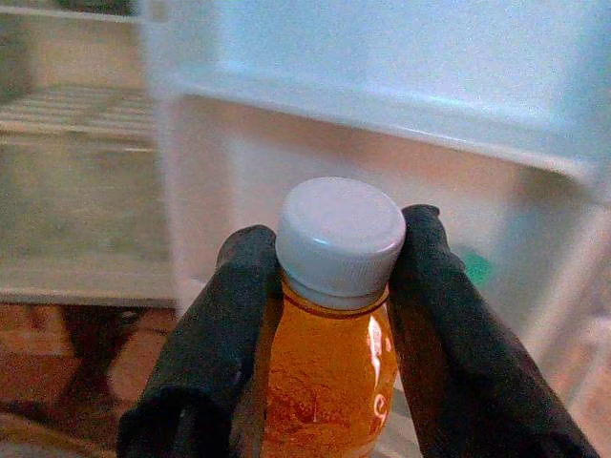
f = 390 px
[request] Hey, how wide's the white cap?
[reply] 2.5 centimeters
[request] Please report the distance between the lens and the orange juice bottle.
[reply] 9.6 centimeters
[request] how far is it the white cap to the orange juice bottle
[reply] 3.8 centimeters
